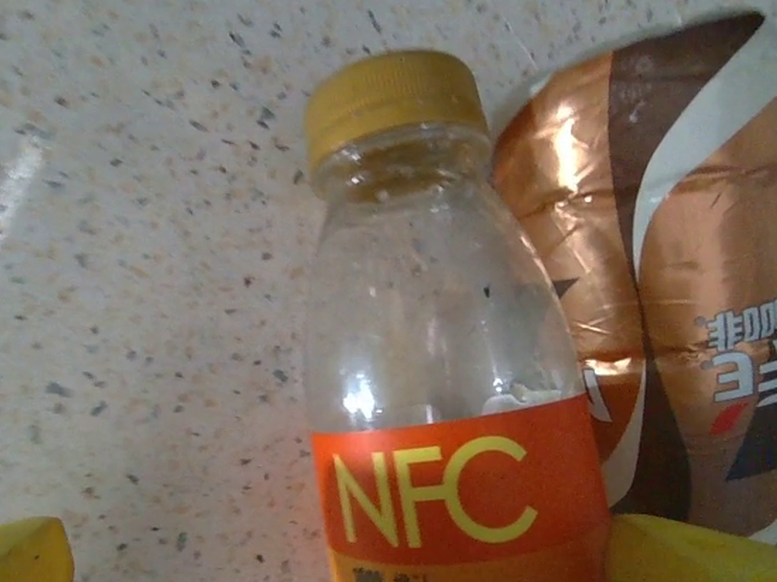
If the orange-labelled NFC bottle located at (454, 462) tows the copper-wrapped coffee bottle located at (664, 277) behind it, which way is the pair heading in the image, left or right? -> left
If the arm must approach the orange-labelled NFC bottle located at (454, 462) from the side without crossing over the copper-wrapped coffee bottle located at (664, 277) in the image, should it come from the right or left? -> left
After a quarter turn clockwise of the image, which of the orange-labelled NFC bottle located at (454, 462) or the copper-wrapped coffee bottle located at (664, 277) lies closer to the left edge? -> the orange-labelled NFC bottle
